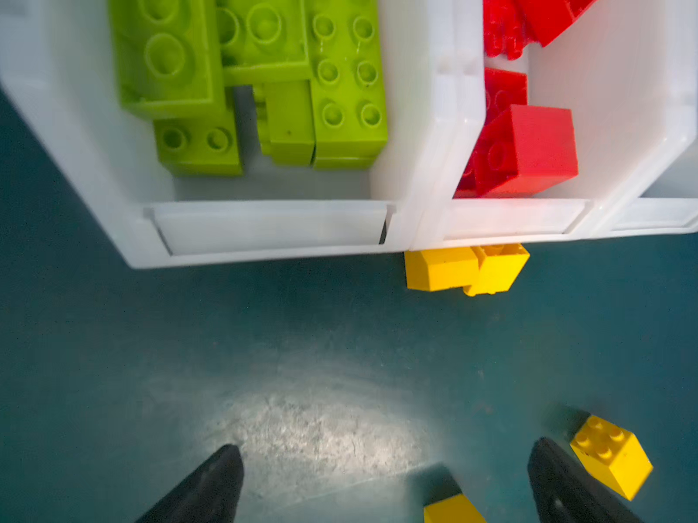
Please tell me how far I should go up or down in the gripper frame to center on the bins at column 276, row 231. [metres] Move the gripper 0.051 metres up.
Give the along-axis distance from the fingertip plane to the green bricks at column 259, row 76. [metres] The green bricks at column 259, row 76: 0.077 metres.
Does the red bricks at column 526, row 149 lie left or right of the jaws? Going by the photo, right.
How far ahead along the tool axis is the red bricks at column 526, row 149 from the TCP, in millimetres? I'd say 89 millimetres.
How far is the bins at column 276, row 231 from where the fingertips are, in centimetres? 9.1 centimetres from the fingertips.
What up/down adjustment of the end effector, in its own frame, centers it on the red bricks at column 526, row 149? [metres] It's 0.079 metres up in the gripper's frame.
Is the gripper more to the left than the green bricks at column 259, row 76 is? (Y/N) N
